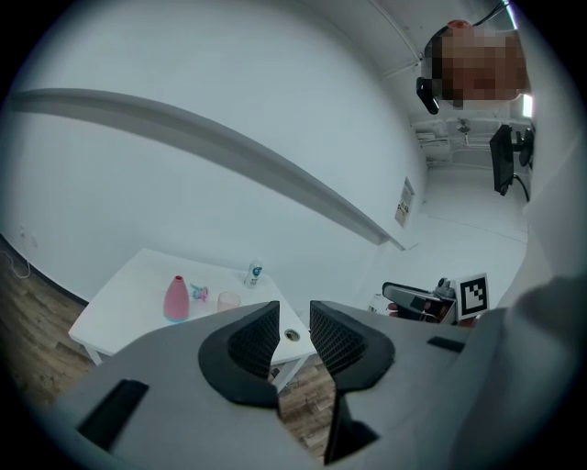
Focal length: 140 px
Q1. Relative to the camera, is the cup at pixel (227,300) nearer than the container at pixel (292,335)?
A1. Yes

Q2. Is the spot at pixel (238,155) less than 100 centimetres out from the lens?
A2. Yes

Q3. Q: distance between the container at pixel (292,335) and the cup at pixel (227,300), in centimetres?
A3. 30.2

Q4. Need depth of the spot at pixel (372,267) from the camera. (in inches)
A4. 67.6

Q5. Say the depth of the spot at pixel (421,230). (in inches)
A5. 70.8

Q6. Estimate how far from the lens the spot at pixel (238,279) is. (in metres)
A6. 0.759

